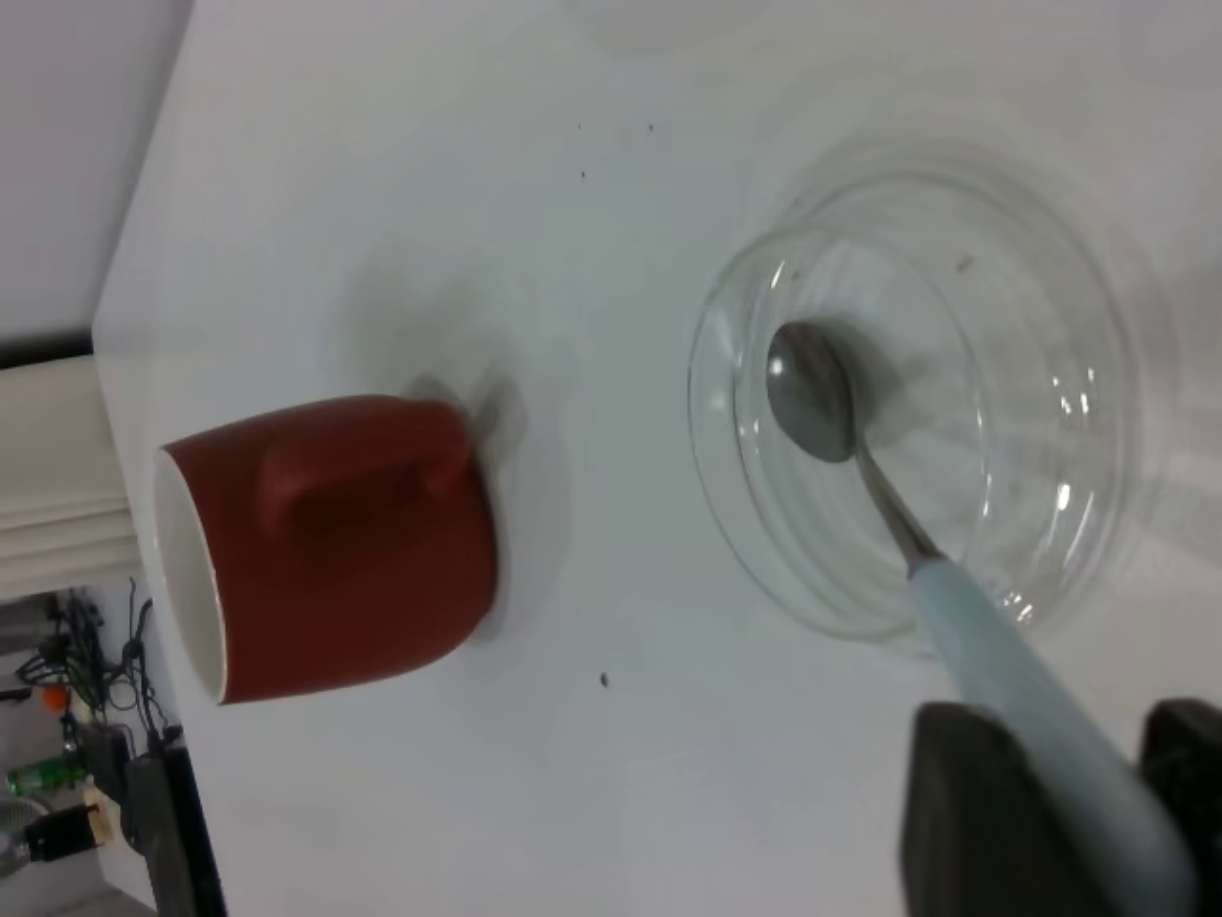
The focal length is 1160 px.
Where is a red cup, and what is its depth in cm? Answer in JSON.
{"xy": [327, 545], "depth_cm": 33.5}
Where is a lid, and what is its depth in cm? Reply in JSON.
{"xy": [1032, 308], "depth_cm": 18.8}
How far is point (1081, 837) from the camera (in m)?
0.106
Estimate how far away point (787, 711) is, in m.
0.262
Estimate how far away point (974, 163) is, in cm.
19.2
